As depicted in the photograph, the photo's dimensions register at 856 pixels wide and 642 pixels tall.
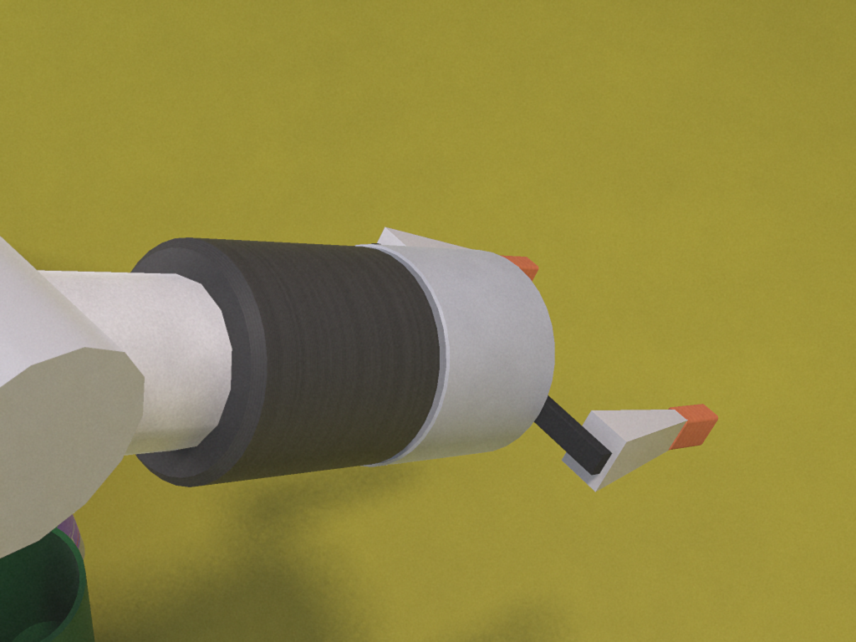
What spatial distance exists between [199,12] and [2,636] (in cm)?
50.3

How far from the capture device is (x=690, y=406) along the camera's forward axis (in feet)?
1.705

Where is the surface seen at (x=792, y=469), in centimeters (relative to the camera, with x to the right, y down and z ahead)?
(21.4, 8.7, 79.2)

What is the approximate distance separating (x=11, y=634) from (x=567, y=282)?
0.396 meters

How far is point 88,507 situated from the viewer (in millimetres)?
765

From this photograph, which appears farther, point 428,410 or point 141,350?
point 428,410

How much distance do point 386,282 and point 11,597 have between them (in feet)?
1.238

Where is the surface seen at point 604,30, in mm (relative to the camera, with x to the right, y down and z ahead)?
(132, -218, 1012)

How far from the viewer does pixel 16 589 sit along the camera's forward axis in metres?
0.692

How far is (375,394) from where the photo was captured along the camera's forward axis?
1.313ft

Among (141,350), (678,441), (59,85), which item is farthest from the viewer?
(59,85)

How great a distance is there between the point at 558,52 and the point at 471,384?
0.611m

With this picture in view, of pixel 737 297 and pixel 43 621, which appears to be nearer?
pixel 43 621

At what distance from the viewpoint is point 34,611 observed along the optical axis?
27.98 inches

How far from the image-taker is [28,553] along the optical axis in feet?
2.208

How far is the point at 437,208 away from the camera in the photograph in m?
0.904

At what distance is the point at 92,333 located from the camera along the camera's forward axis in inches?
12.54

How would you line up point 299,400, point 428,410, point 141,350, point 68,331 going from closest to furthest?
point 68,331 < point 141,350 < point 299,400 < point 428,410

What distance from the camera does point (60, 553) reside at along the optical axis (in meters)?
0.664

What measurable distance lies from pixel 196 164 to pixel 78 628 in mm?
376

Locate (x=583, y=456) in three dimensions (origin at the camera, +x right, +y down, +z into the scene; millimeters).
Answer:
(53, 46, 458)

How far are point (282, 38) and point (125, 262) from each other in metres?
0.231
